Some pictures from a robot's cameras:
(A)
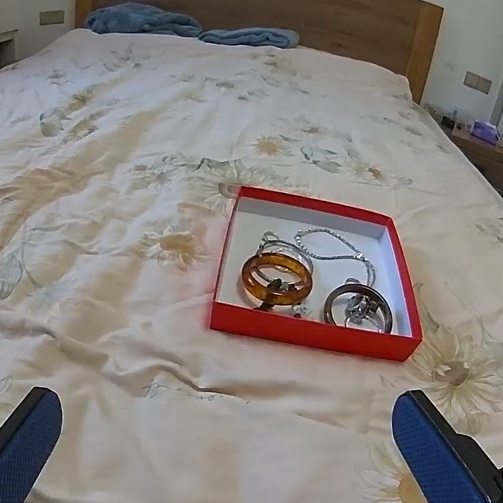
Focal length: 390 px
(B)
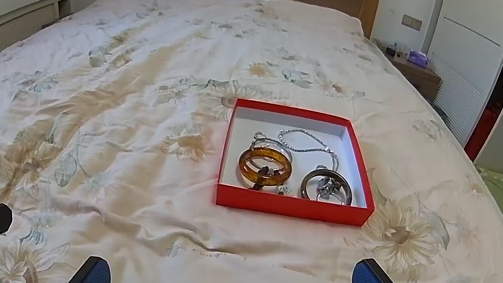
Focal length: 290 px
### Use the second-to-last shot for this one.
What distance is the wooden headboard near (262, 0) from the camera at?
Depth: 1.501 meters.

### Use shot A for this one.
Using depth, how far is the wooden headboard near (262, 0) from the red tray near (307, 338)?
Roughly 1.796 meters.

